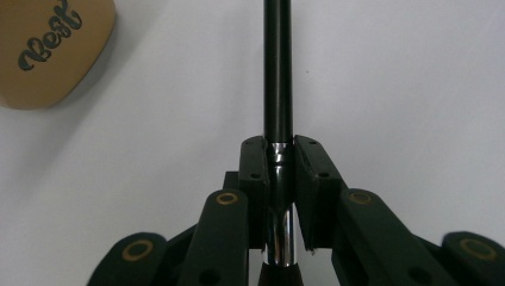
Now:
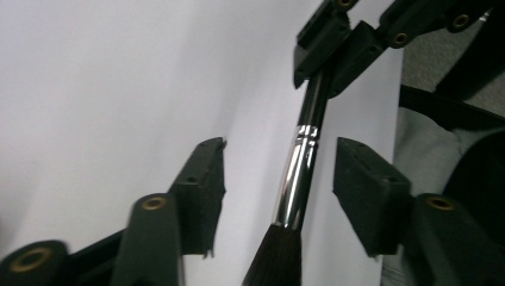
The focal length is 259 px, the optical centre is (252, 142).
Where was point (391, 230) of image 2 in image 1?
on the gripper
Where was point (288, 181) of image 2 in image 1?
moved
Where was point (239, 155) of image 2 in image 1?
[470, 27]
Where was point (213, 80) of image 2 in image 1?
out of view
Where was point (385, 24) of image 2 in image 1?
moved
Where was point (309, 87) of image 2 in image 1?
moved
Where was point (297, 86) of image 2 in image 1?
moved
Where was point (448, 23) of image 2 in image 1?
moved
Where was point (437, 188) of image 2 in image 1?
out of view
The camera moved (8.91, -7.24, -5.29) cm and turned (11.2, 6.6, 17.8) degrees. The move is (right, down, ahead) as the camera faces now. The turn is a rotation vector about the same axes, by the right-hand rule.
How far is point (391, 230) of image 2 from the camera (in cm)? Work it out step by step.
In image 1: it moves with the camera, so can't triangulate
Estimated depth ≈ 7.4 cm
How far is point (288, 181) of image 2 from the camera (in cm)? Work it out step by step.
In image 1: it moved, so can't triangulate
Estimated depth ≈ 9.2 cm
